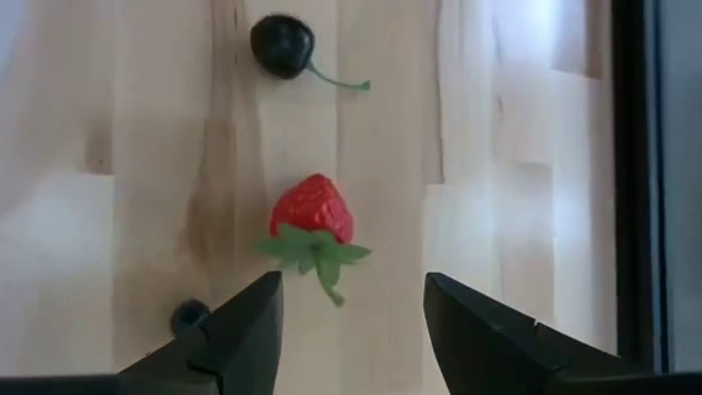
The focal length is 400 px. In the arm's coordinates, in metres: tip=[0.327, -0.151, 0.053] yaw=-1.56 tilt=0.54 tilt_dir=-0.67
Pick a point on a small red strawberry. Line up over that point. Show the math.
Small red strawberry: pixel (310, 240)
Spot straight below the gripper: (304, 274)
Gap right in the picture ≈ -0.004 m
Gap up in the picture ≈ 0.014 m
Picture right, in the arm's axes = (cos(yaw), sin(yaw)) = (cos(-1.56), sin(-1.56)) = (0.011, -1.000)
Picture up, in the arm's axes = (-sin(yaw), cos(yaw)) = (1.000, 0.011)
Move = gap right × picture right + gap up × picture up = -0.004 × (0.011, -1.000) + 0.014 × (1.000, 0.011) = (0.014, 0.004) m
Goal = tip + move = (0.327, -0.151) + (0.014, 0.004) = (0.341, -0.147) m
Length of the move = √(0.014² + 0.004²) = 0.015 m
Lined up already (within 0.02 m)? 0.015 < 0.02, so yes
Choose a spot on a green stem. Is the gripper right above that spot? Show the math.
Green stem: pixel (359, 87)
Spot straight below the gripper: (304, 274)
Gap right in the picture ≈ 0.029 m
Gap up in the picture ≈ 0.084 m
Picture right, in the arm's axes = (cos(yaw), sin(yaw)) = (cos(-1.56), sin(-1.56)) = (0.011, -1.000)
Picture up, in the arm's axes = (-sin(yaw), cos(yaw)) = (1.000, 0.011)
Move = gap right × picture right + gap up × picture up = 0.029 × (0.011, -1.000) + 0.084 × (1.000, 0.011) = (0.084, -0.028) m
Goal = tip + move = (0.327, -0.151) + (0.084, -0.028) = (0.411, -0.179) m
Length of the move = √(0.084² + (-0.028)²) = 0.089 m
Lined up (within 0.02 m)? 0.089 ≥ 0.02, so no
